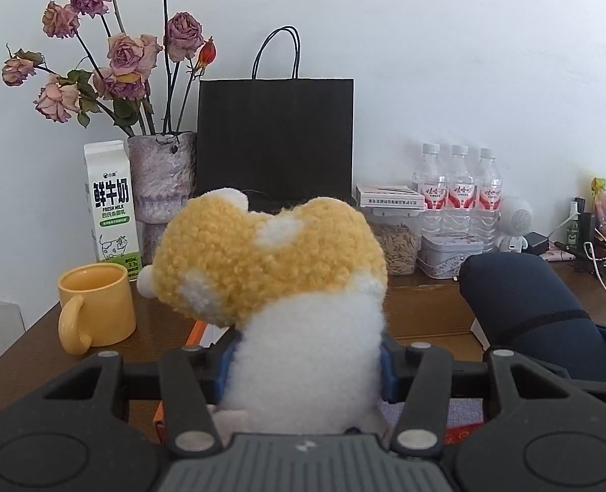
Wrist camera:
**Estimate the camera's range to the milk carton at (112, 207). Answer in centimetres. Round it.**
55 cm.

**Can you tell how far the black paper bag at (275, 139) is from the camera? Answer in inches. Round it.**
23 in.

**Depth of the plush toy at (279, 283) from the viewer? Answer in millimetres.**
123 mm.

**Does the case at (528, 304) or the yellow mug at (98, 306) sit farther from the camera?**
The yellow mug.

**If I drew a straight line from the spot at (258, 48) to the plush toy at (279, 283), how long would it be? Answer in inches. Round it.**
25 in.

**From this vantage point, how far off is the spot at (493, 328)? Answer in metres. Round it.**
0.17 m.

